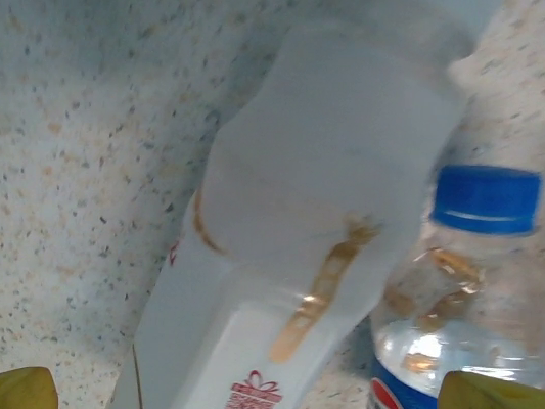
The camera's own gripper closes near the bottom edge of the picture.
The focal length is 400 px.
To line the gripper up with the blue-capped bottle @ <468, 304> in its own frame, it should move 8.9 centimeters right and 2.0 centimeters down.
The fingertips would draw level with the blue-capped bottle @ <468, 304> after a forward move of 6.5 centimeters.
